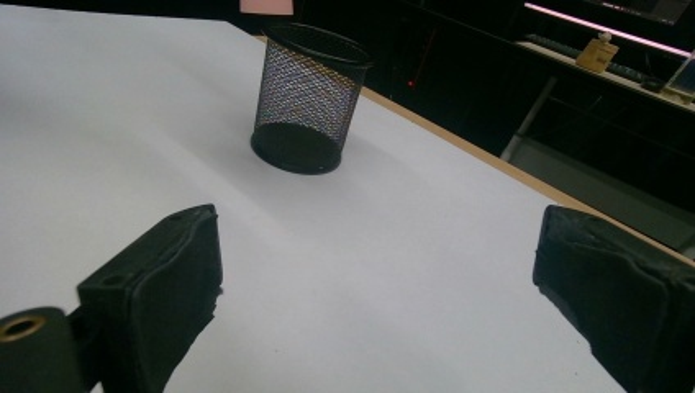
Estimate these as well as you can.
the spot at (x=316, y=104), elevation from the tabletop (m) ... 0.062
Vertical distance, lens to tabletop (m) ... 0.156
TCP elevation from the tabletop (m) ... 0.093
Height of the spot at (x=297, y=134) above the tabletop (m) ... 0.034
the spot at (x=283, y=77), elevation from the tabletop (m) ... 0.073
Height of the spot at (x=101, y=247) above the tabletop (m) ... 0.000
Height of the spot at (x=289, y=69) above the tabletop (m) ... 0.081
